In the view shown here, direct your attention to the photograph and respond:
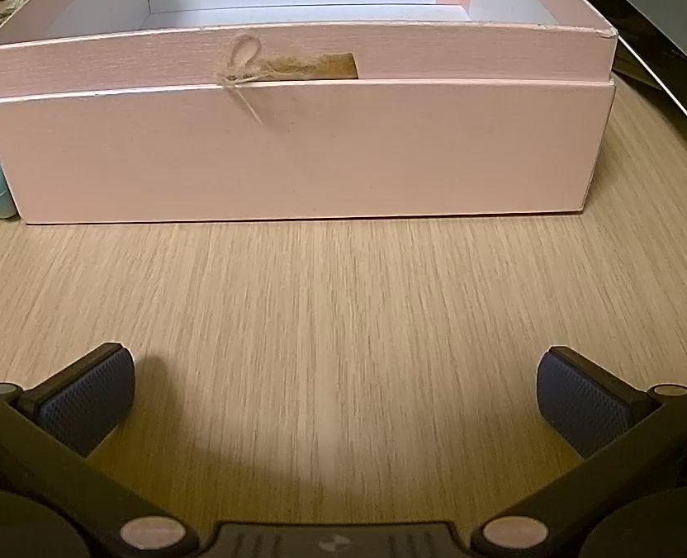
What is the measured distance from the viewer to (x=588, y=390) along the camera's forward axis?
0.11m

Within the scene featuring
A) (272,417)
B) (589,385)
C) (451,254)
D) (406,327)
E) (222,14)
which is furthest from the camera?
(222,14)

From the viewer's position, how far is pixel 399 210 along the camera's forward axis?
0.20m

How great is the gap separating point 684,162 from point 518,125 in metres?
0.11

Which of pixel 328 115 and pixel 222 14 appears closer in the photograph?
pixel 328 115

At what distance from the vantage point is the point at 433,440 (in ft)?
0.48

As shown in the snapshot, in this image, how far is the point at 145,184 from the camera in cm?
19.0

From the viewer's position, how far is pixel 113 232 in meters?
0.20

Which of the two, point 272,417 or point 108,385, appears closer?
point 108,385

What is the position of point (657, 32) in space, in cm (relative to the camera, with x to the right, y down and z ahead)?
(14.5, -10.8, 24.0)

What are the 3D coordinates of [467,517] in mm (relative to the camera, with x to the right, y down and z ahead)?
(28, 55, 133)

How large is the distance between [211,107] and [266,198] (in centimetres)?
3.6

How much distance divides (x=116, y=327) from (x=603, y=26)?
6.64 inches

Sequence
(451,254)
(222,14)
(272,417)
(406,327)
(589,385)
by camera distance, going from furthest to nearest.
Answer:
(222,14) → (451,254) → (406,327) → (272,417) → (589,385)

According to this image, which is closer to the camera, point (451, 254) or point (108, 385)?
point (108, 385)

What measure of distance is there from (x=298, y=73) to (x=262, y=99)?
13mm

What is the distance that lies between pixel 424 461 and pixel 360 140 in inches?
3.66

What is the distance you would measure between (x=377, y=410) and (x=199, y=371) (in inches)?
1.88

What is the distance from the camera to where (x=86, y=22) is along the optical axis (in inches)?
9.25

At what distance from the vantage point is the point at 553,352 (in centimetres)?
12.7

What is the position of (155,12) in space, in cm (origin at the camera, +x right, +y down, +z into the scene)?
(-10.9, -15.2, 32.3)

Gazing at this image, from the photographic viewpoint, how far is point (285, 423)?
0.493ft

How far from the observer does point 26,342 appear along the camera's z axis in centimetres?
16.4
